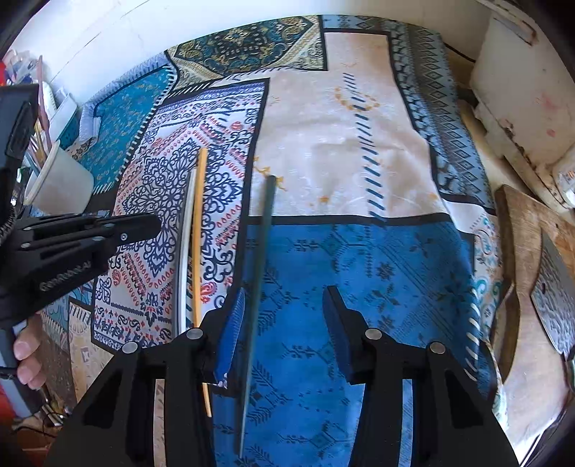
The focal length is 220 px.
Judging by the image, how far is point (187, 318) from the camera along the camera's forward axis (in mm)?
152

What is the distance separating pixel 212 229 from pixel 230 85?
7.85 inches

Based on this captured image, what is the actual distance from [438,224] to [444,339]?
0.09 metres

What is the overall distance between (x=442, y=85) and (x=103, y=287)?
45.0 cm

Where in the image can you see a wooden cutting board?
[529, 287]

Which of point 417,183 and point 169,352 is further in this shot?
point 417,183

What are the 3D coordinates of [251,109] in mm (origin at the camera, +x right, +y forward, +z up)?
(-32, 213, 140)

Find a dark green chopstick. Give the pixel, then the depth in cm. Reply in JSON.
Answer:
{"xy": [265, 244], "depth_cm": 16.1}

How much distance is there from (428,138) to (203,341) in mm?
249

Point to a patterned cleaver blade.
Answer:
[554, 305]

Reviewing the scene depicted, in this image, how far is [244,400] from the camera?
0.414 ft

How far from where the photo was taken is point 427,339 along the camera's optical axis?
12.1 cm

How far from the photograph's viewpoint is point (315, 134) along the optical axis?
0.610 feet

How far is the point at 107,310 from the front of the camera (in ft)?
0.53

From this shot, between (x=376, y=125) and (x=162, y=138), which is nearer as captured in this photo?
(x=376, y=125)

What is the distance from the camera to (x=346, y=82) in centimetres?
21.1

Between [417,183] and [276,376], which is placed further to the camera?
[417,183]

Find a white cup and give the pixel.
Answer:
(61, 179)

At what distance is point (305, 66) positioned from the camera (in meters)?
0.23

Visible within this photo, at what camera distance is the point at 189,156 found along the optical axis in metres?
0.20

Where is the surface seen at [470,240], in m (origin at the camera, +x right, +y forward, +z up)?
(0.158, 0.136, -0.003)
